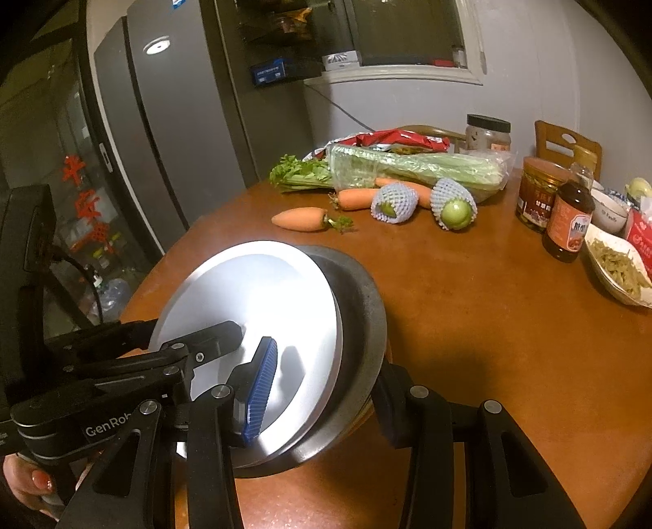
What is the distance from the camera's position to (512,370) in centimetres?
15.1

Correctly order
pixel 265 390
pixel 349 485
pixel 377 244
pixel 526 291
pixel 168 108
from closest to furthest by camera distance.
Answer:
pixel 265 390
pixel 349 485
pixel 526 291
pixel 377 244
pixel 168 108

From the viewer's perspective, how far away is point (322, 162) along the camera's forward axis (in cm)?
39.1

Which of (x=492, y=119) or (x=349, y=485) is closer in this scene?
(x=349, y=485)

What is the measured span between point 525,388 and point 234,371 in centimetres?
20.7

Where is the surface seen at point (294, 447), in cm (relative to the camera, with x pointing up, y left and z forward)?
(-6.5, 1.0, 8.0)

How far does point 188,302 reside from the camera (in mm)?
134

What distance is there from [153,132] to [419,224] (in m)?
1.14

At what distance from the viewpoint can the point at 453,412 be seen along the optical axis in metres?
0.07

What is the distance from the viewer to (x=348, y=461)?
0.13 m

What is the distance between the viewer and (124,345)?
12.7cm

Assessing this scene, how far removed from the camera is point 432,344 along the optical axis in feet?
0.62

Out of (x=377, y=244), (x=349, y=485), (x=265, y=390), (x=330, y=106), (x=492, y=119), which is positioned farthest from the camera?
(x=330, y=106)

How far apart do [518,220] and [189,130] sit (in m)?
1.02

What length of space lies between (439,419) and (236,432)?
62 millimetres

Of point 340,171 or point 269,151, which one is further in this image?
point 269,151

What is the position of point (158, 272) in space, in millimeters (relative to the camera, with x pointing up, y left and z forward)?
(10, 257, 339)

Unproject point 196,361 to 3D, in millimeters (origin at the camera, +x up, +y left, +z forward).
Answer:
(-43, 64, 113)

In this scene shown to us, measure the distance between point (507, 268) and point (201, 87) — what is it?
95.2 cm

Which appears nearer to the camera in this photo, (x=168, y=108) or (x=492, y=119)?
(x=492, y=119)

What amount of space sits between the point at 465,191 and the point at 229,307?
0.30m

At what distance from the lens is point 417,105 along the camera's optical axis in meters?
0.97

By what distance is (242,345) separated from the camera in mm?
145
